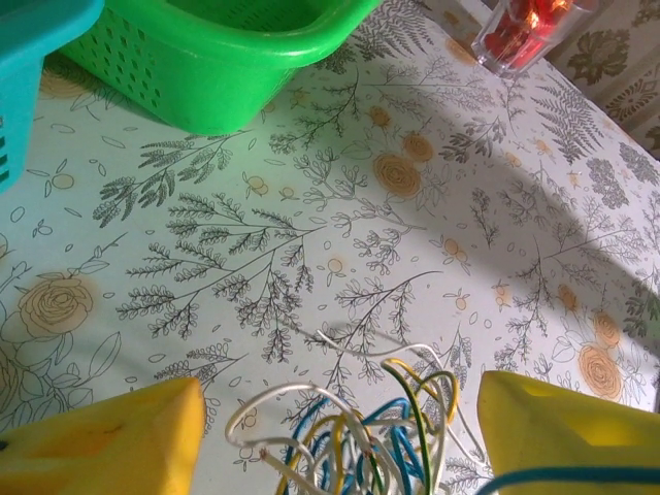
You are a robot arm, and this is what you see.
Camera depth of the floral table cover @ (414,196) relative to the teal basket @ (35,26): farther.
The floral table cover @ (414,196) lies, in relation to the teal basket @ (35,26), on the right side of it in the image.
Considering only the image's vertical axis, the way the floral table cover @ (414,196) lies from the teal basket @ (35,26) is down.
